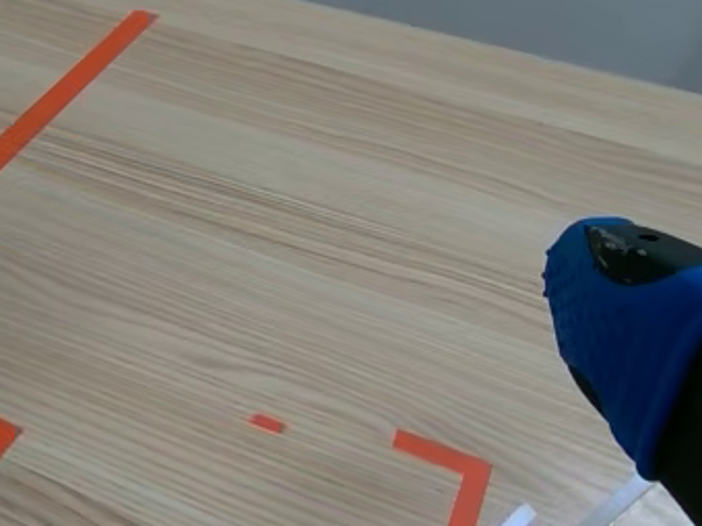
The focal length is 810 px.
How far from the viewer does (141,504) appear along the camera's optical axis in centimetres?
33.1

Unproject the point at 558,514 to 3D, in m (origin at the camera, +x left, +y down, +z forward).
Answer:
(-0.085, 0.103, 0.344)

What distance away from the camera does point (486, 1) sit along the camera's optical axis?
1273 millimetres

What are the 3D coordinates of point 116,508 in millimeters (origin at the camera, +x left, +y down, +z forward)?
(96, 100, 329)

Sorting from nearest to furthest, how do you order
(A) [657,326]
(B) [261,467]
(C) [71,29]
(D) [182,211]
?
(A) [657,326], (B) [261,467], (D) [182,211], (C) [71,29]

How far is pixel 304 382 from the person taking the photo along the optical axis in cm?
37.6

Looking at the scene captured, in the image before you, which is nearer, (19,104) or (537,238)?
(537,238)

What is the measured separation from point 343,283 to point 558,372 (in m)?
0.112

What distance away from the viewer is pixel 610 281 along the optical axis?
9.9 cm

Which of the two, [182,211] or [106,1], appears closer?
[182,211]

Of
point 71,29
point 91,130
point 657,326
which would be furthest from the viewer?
point 71,29

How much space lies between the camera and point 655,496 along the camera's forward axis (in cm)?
35.1

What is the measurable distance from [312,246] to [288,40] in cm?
19.2

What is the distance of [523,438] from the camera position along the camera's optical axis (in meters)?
0.366

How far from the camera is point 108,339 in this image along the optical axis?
0.383 metres

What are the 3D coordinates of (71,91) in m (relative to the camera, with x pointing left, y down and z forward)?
(0.180, -0.110, 0.502)

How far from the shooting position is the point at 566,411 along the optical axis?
1.237 ft

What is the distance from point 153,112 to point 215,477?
0.817 ft

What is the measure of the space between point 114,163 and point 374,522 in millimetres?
254

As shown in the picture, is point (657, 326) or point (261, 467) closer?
point (657, 326)

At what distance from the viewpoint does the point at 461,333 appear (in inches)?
15.79

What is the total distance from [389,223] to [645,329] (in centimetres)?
35.4

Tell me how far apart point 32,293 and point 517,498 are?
24.8 centimetres
